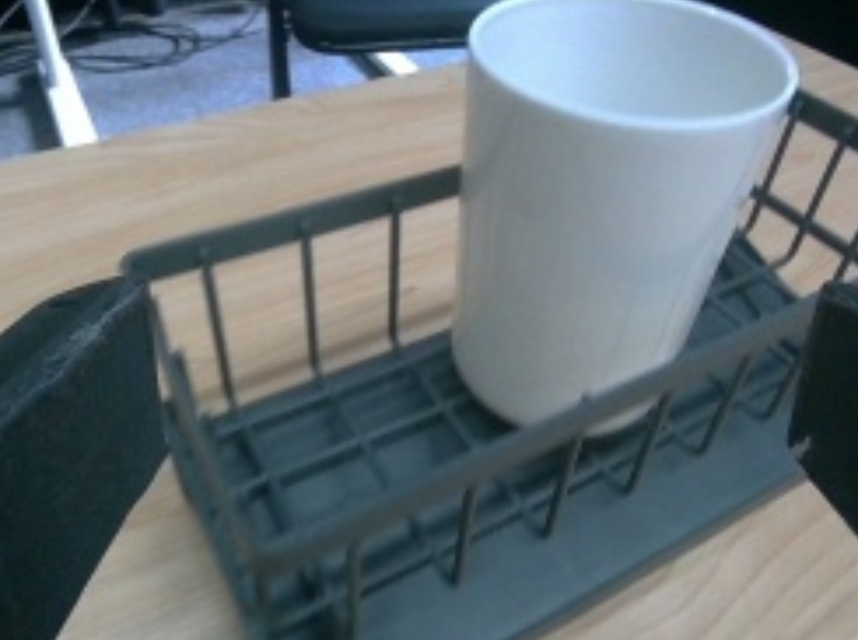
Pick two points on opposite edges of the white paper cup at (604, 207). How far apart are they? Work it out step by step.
Physical size ≈ 5.9 cm
Edges: (464, 199), (733, 215)
Apparent size = √((733 - 464)² + (215 - 199)²) = 269 px
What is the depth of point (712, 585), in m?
0.233
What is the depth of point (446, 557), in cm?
21.3
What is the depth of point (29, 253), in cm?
34.2
